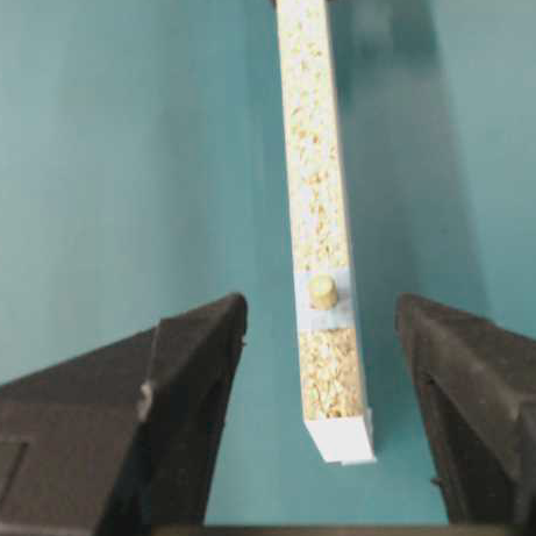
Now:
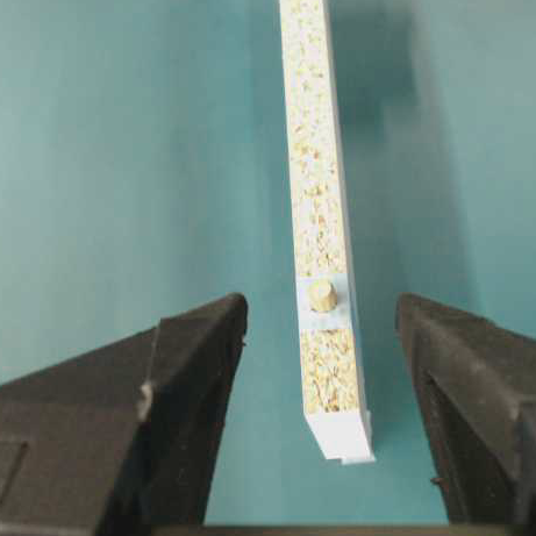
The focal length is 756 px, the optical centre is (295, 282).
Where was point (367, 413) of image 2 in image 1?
[369, 411]
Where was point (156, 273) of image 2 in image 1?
[146, 261]
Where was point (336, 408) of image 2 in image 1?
[338, 414]
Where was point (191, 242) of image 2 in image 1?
[183, 228]
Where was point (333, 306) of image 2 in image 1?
[333, 303]
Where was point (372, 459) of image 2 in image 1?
[373, 460]
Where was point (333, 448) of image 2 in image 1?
[332, 453]
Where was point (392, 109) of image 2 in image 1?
[394, 86]
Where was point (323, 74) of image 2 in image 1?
[322, 52]
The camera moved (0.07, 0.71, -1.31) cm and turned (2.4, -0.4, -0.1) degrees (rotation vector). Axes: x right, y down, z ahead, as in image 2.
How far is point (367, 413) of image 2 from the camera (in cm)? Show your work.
Same point in image 1: (369, 411)
Lens distortion: small
Corrected for the turn = (369, 411) rotated by (-2.4, 0.4, 0.1) degrees = (375, 444)
Disparity in y = 444 - 413 = 31 px
Pixels from centre = 444 - 282 = 162 px
Depth = (focal length · move down - pixels from centre · move ahead) / disparity = (756 · 0.71 - 162 · (-1.31)) / 31 = (536.76 - (-212.22)) / 31 = 748.98 / 31 = 24.2 cm
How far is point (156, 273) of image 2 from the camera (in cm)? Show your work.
Same point in image 1: (146, 261)
Lens distortion: small
Corrected for the turn = (146, 261) rotated by (-2.4, 0.4, 0.1) degrees = (152, 292)
Disparity in y = 292 - 273 = 19 px
Pixels from centre = 292 - 282 = 10 px
Depth = (focal length · move down - pixels from centre · move ahead) / disparity = (756 · 0.71 - 10 · (-1.31)) / 19 = (536.76 - (-13.1)) / 19 = 549.86 / 19 = 28.9 cm
